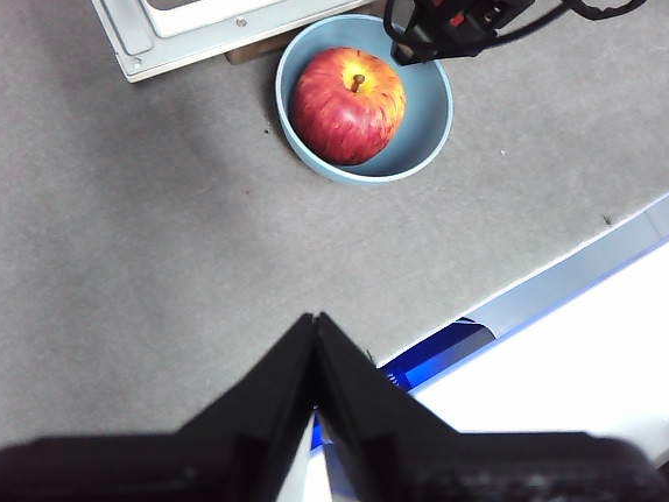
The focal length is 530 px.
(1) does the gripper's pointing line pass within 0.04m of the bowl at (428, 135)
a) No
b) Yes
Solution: a
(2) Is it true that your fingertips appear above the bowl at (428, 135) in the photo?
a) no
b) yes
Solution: a
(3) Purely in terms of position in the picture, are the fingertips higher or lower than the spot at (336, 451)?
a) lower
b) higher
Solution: b
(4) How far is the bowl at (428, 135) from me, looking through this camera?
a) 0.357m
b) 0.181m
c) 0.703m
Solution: a
